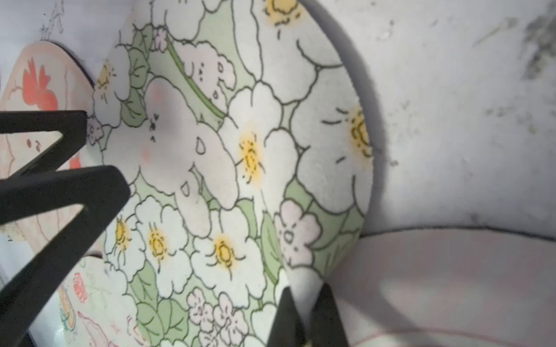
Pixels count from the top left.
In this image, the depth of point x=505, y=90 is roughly 64 millimetres.
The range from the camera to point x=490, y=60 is 64 millimetres.
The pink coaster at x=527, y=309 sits 73 millimetres from the camera.
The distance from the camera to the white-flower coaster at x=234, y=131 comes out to 111 millimetres.
